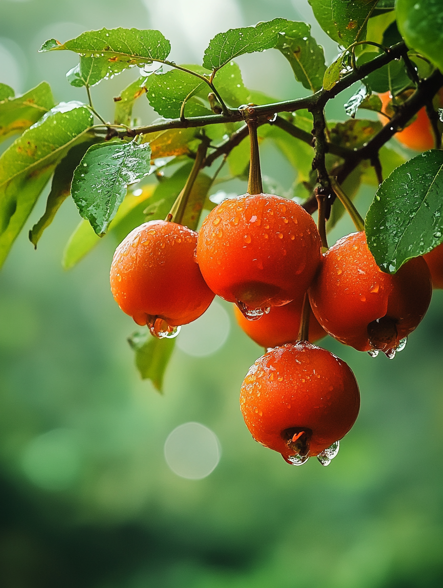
- the green leaf at [117, 46] camera depth: 0.170m
- measured distance the fruit stem at [189, 184] to the green leaf at [117, 46]: 0.035m
- nearest pick (the fruit stem at [189, 184], the spot at pixel [349, 253]): the spot at pixel [349, 253]
- the spot at pixel [221, 235] depth value: 0.158m
- camera range to the spot at pixel [361, 277]: 0.162m
- depth to the spot at pixel [56, 144]: 0.189m
